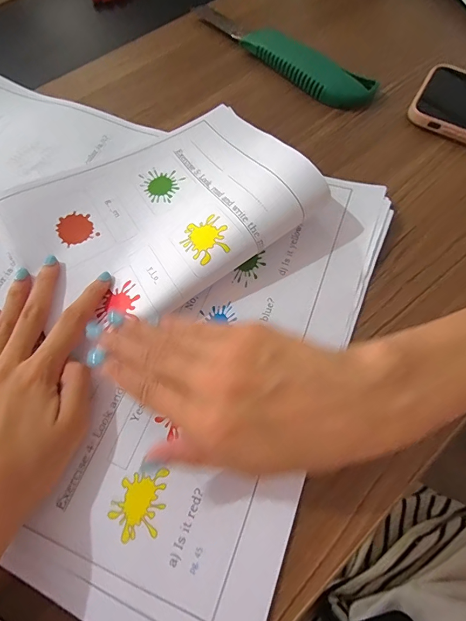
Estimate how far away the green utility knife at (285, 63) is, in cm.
36.0
